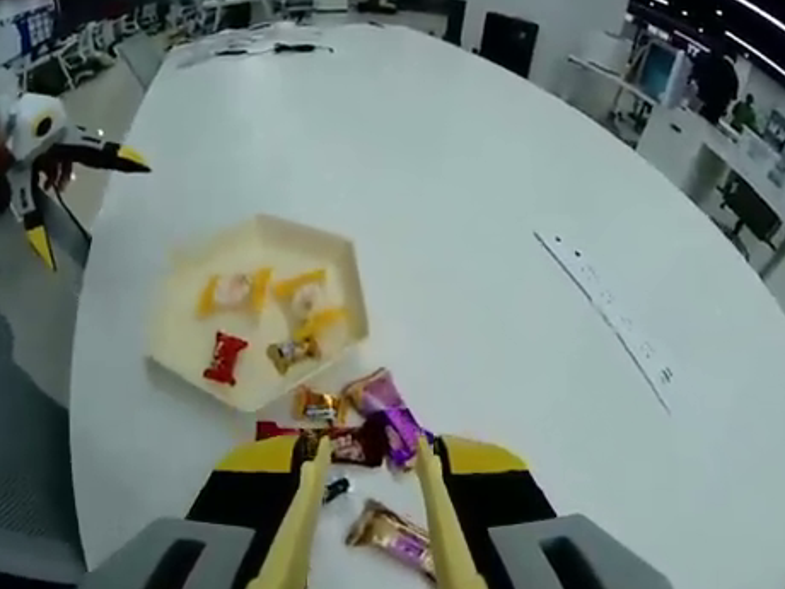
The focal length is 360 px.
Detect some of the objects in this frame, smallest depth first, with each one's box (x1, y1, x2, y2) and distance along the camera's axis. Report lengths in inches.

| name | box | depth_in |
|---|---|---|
| gold wrapped candy | [346, 500, 435, 580] | 8.1 |
| dark red candy bar | [317, 420, 387, 468] | 9.8 |
| purple candy bar | [363, 379, 432, 468] | 10.0 |
| gold wrapped candy | [294, 386, 346, 425] | 10.6 |
| red wrapped candy | [203, 331, 249, 386] | 11.1 |
| gold wrapped candy | [266, 336, 321, 376] | 11.3 |
| beige hexagonal tray | [148, 215, 369, 413] | 11.6 |
| yellow wrapped candy | [294, 307, 348, 341] | 12.1 |
| yellow wrapped candy | [196, 266, 271, 319] | 12.6 |
| yellow wrapped candy | [273, 268, 326, 324] | 12.6 |
| white ruler strip | [534, 230, 681, 415] | 12.8 |
| gray mesh chair | [118, 32, 164, 90] | 34.0 |
| black monitor | [480, 12, 539, 79] | 83.8 |

